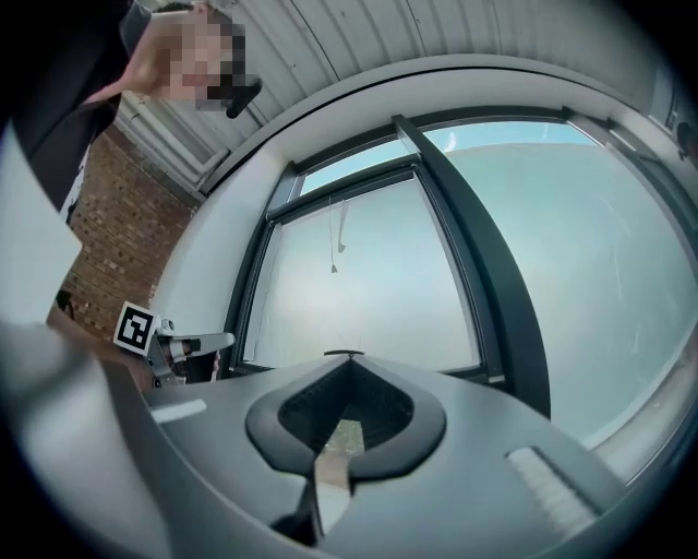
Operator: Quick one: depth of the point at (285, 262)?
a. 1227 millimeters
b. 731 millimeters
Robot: b
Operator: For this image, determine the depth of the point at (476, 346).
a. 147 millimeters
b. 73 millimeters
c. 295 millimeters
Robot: c
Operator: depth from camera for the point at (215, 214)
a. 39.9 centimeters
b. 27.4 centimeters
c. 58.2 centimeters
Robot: c
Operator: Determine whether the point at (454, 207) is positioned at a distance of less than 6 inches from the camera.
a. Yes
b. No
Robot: b
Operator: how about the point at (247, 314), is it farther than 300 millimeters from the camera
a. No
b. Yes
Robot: b
